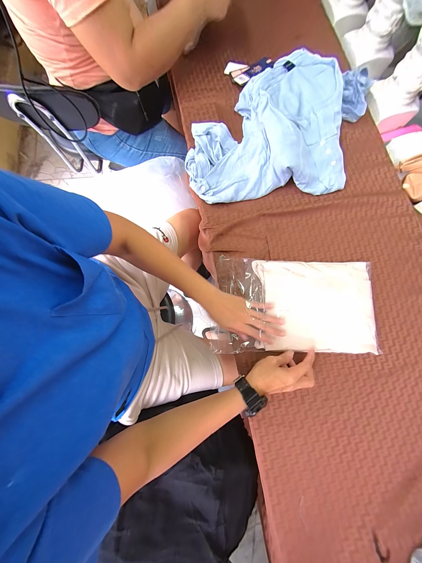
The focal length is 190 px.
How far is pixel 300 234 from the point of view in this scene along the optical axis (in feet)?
1.598

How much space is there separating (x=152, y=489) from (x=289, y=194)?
74.8 cm

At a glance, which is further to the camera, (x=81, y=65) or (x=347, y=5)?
(x=347, y=5)

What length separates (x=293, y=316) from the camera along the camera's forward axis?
426 mm

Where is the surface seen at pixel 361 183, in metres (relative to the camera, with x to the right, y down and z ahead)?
(0.410, -0.267, 0.513)

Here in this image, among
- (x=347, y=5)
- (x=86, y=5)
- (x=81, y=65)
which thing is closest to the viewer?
(x=86, y=5)

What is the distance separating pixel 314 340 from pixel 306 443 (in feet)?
0.717

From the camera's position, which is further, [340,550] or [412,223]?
[412,223]

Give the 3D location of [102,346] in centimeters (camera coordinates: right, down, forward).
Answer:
(-16.4, 9.8, 28.4)

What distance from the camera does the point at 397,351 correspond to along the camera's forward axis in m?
0.439

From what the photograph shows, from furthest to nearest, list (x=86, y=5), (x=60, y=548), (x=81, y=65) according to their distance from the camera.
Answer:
(x=81, y=65) > (x=86, y=5) > (x=60, y=548)

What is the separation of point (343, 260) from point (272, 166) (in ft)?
0.976

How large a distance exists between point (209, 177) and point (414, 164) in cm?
56.0

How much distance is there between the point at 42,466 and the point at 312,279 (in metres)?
0.510

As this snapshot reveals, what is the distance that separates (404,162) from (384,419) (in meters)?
0.673

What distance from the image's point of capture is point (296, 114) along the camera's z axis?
1.607 feet

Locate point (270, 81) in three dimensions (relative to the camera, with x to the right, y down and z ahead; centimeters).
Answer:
(15.4, -52.1, 48.9)

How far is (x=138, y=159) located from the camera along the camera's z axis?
697 mm

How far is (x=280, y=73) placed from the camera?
0.492 meters

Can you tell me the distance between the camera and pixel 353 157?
52.6 cm

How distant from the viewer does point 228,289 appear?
0.457 m

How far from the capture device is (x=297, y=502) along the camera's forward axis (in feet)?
1.256

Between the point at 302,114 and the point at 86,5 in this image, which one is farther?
the point at 302,114
